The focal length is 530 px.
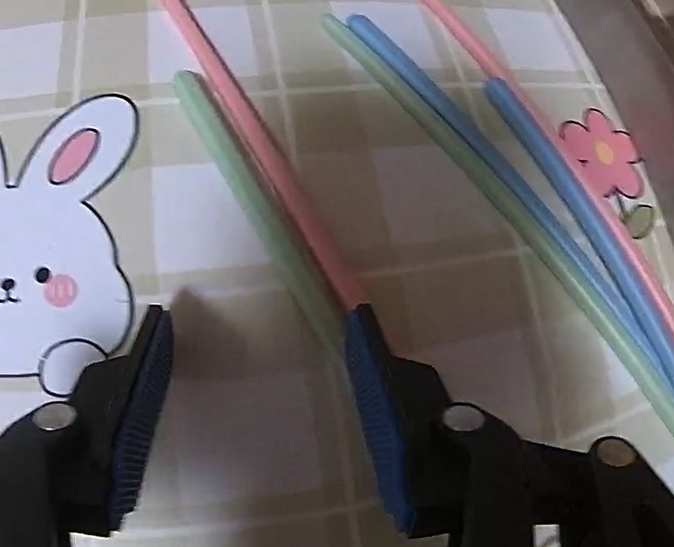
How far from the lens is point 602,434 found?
0.150 m

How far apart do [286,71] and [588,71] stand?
129 mm

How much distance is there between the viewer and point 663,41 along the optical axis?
0.153 m

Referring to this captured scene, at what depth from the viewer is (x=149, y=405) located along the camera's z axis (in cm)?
9.6

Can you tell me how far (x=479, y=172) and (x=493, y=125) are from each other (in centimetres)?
2.3

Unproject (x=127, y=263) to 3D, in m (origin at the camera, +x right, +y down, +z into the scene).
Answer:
(-0.055, -0.002, 0.134)

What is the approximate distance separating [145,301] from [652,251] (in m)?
0.174

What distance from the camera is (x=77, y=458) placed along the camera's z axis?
2.77 inches

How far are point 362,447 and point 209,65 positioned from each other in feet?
0.404

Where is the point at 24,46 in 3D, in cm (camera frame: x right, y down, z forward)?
(-10.4, -7.4, 14.4)

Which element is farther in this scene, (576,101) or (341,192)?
(576,101)

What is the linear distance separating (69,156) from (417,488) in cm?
12.8

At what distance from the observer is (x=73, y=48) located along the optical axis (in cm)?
14.7

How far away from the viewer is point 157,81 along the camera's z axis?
15.0 cm

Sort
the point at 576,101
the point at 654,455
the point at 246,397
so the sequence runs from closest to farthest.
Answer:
the point at 246,397, the point at 654,455, the point at 576,101

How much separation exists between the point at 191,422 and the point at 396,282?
0.067 metres

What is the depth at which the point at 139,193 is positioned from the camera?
0.140 metres

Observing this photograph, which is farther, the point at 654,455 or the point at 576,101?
the point at 576,101

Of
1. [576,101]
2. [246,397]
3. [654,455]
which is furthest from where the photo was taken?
[576,101]

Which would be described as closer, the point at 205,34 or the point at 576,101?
the point at 205,34

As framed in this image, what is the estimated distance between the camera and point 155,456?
0.122 m

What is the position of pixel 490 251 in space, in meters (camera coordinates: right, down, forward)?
(0.047, -0.006, 0.158)

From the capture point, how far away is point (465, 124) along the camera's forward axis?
0.544 ft
